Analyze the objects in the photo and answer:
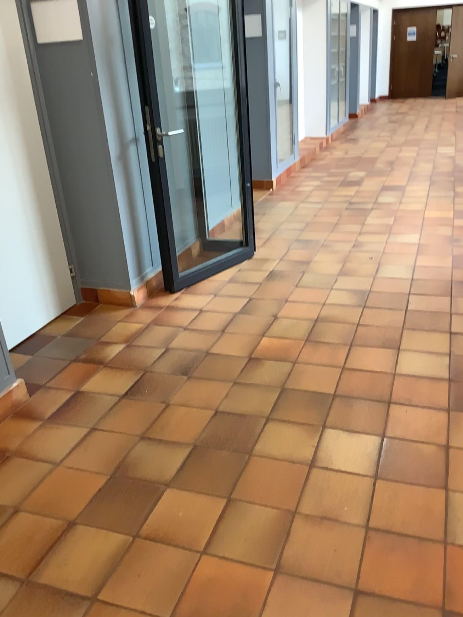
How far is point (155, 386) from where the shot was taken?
284 centimetres

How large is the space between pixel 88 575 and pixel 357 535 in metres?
0.88

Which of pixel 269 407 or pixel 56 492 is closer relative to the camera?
pixel 56 492

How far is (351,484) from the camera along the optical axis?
2103mm

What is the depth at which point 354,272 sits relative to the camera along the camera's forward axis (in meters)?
4.08

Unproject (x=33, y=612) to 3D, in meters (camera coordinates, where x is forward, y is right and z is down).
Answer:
(1.69, -0.59, 0.91)

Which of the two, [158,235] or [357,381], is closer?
[357,381]

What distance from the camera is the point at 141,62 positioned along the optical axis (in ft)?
11.6

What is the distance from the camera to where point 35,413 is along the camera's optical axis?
267cm

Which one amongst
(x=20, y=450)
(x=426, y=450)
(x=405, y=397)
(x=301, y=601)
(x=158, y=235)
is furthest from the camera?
(x=158, y=235)

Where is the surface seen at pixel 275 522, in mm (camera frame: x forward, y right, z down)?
(1958, 151, 743)

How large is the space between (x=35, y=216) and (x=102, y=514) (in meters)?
1.96

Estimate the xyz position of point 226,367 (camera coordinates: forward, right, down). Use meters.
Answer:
(2.97, -0.02, 0.31)

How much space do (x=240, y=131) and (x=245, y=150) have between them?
15 centimetres

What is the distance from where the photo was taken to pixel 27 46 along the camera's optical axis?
3224 mm

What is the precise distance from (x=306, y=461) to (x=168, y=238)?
2.06 m

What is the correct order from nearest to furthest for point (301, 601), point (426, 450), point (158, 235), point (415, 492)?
point (301, 601), point (415, 492), point (426, 450), point (158, 235)

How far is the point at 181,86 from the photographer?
13.4 ft

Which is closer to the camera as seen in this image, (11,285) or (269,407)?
(269,407)

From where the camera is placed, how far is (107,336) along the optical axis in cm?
338

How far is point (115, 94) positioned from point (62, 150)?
0.46 m

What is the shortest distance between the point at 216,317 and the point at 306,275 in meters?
0.90

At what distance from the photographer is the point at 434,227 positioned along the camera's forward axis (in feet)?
16.0
